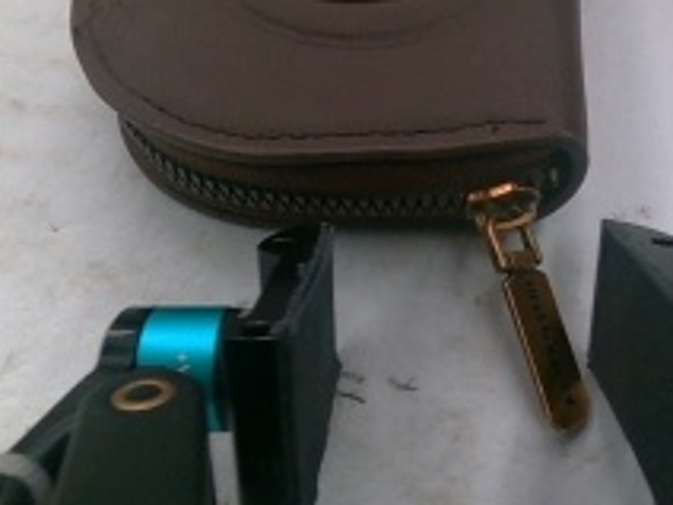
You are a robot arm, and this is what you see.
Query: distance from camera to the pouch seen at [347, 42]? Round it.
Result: 0.11 meters
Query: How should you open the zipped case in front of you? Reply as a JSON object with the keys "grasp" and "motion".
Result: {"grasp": "pinch the hanging metal pull tab between the fingers", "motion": "pull gently along the line of the zip while the case is held steady"}
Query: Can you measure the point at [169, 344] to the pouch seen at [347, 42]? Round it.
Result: 0.06 meters
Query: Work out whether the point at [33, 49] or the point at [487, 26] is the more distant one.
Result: the point at [33, 49]
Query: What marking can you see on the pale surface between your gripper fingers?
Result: There are a few short, dark, scratch-like marks on it.
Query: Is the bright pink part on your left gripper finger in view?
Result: That part is bright blue, not pink.
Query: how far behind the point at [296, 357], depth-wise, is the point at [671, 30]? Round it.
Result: 0.07 meters
